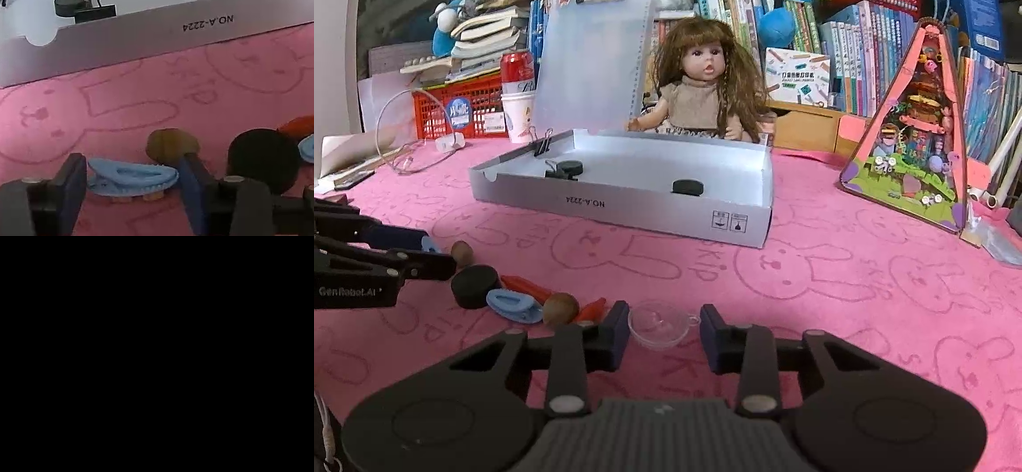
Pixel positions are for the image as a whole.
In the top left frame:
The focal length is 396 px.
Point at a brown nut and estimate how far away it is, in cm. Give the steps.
Position in the image: (172, 144)
Endpoints: (147, 143), (199, 151)
Span in pixels = √((199 − 147)² + (151 − 143)²) = 53 px
Actual span ≈ 2.5 cm
Depth = focal length × actual span / span in pixels = 396 × 2.5 / 53 = 18.7 cm
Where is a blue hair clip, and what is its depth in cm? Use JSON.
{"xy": [132, 177], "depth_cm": 16.2}
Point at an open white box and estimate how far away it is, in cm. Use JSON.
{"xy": [190, 39], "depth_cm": 27.1}
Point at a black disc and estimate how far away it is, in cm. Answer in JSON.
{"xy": [264, 158], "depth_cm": 16.7}
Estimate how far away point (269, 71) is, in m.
0.244
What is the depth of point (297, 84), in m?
0.228
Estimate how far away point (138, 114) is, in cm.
22.1
